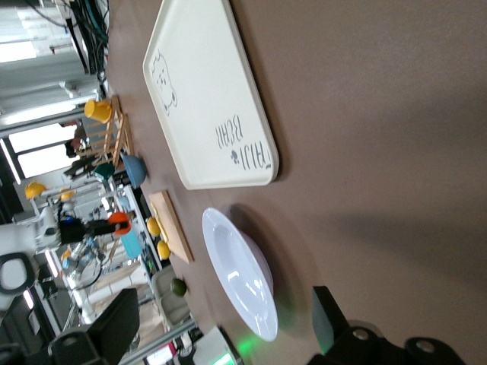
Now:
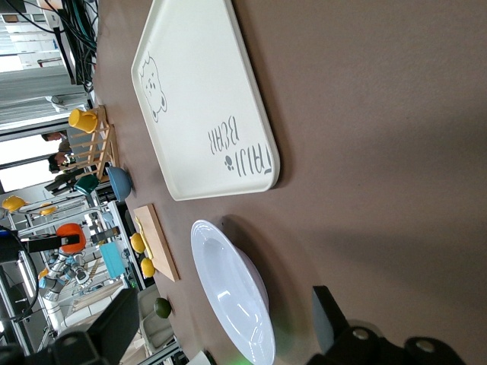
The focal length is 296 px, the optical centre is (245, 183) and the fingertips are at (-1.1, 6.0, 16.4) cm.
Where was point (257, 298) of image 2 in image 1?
[262, 279]
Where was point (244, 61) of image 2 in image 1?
[244, 67]
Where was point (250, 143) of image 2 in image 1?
[253, 140]
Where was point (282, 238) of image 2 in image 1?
[283, 225]
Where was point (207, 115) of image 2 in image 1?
[214, 113]
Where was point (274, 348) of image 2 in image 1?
[277, 324]
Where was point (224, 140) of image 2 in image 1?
[230, 136]
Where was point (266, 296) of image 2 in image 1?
[270, 277]
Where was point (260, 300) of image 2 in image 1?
[264, 281]
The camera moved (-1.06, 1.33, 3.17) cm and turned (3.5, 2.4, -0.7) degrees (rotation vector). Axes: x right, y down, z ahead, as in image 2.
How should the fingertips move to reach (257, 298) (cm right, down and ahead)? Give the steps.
In image 1: (262, 279)
Lens distortion: small
Corrected for the turn = (262, 279) rotated by (-3.5, -2.4, 0.7) degrees = (249, 299)
Parallax in x = 249 - 257 = -8 px, too small to triangulate
Depth by eye ≈ 33.2 cm
Right of the camera = (x - centre x) × depth / focal length = (257 - 245) × 33.2 / 296 = 1.3 cm
Down from the camera = (y - centre y) × depth / focal length = (298 - 183) × 33.2 / 296 = 12.9 cm
From the fingertips = (right, down, depth) - fingertips = (1.3, 12.9, 33.2) - (-1.1, 6.0, 16.4) = (2.4, 6.9, 16.8) cm
Between the fingers? no
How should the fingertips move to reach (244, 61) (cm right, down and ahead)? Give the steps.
In image 1: (244, 67)
Lens distortion: small
Corrected for the turn = (244, 67) rotated by (-3.5, -2.4, 0.7) degrees = (233, 87)
Parallax in y = 87 - 61 = 26 px
Pixels from centre = 87 - 183 = -96 px
Depth = (focal length × move down - pixels from centre × move ahead) / parallax = (296 × 1.33 - (-96) × 3.17) / 26 = (393.68 - (-304.32)) / 26 = 698 / 26 = 26.8 cm
Right of the camera = (x - centre x) × depth / focal length = (244 - 245) × 26.8 / 296 = -0.1 cm
Down from the camera = (y - centre y) × depth / focal length = (61 - 183) × 26.8 / 296 = -11.0 cm
From the fingertips = (right, down, depth) - fingertips = (-0.1, -11.0, 26.8) - (-1.1, 6.0, 16.4) = (1.0, -17.0, 10.4) cm
Between the fingers? no
